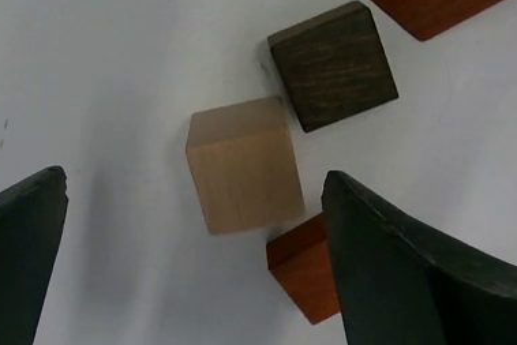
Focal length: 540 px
Operator: After a 180-degree roll of the camera about its lens axis, is the dark brown cube at x=333, y=64 pictured to the right or left of the tan cube at x=242, y=162?
Robot: left
Operator: If a line-scan sensor read this frame column by column starting from the left edge, which would it capture first, the dark brown cube at x=333, y=64 or the tan cube at x=242, y=162?
Robot: the tan cube
Operator: If you spun the picture half a turn, which of the small red block at x=303, y=267 or the dark brown cube at x=333, y=64 would sit higher in the frame?
Robot: the small red block
